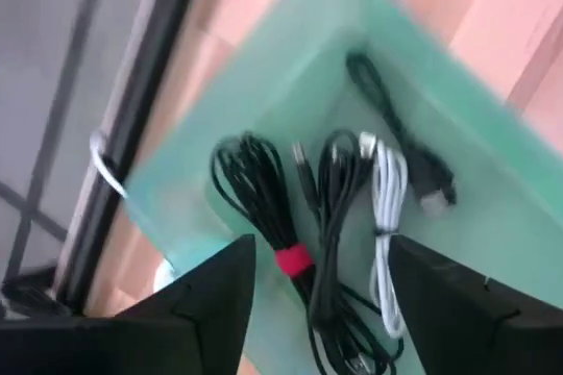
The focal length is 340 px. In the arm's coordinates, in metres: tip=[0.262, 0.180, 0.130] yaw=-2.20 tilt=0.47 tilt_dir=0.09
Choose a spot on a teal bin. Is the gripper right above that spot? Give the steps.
Teal bin: pixel (498, 147)
Where the gripper would land: (369, 216)
Gap right in the picture ≈ 0.082 m
Gap up in the picture ≈ 0.046 m
Picture right, in the arm's axes = (cos(yaw), sin(yaw)) = (cos(-2.20), sin(-2.20)) = (-0.589, -0.808)
Picture up, in the arm's axes = (-sin(yaw), cos(yaw)) = (0.808, -0.589)
Move = gap right × picture right + gap up × picture up = 0.082 × (-0.589, -0.808) + 0.046 × (0.808, -0.589) = (-0.011, -0.093) m
Goal = tip + move = (0.262, 0.180) + (-0.011, -0.093) = (0.251, 0.087) m
Distance to move = √((-0.011)² + (-0.093)²) = 0.094 m
Lined up (within 0.02 m)? 0.094 ≥ 0.02, so no
